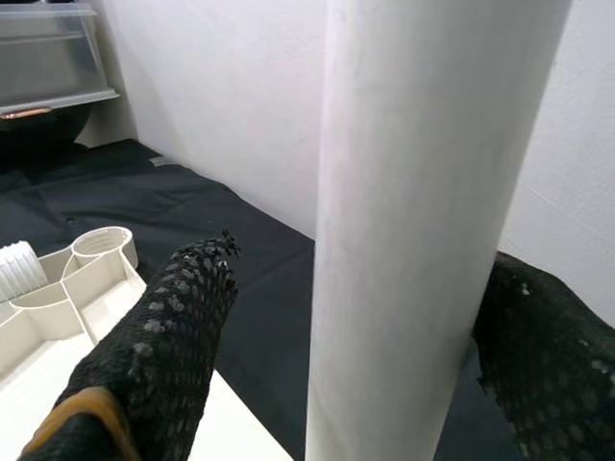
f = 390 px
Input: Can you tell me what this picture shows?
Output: A close-up view past two gripper fingers wrapped in black mesh shows a white cylinder standing in front, with a cream plastic tray-like piece, black cloth and a clear plastic container behind.
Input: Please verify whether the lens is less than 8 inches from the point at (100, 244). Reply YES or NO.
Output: NO
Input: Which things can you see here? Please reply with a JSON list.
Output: ["white cylinder", "black mesh-covered gripper fingers", "cream plastic piece with compartments", "white ridged part", "black cloth", "clear plastic container", "white wall"]
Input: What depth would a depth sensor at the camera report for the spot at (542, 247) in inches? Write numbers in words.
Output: Twelve inches
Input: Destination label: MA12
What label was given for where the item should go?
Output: MA12
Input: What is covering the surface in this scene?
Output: The surface is covered with a black cloth or sheet.
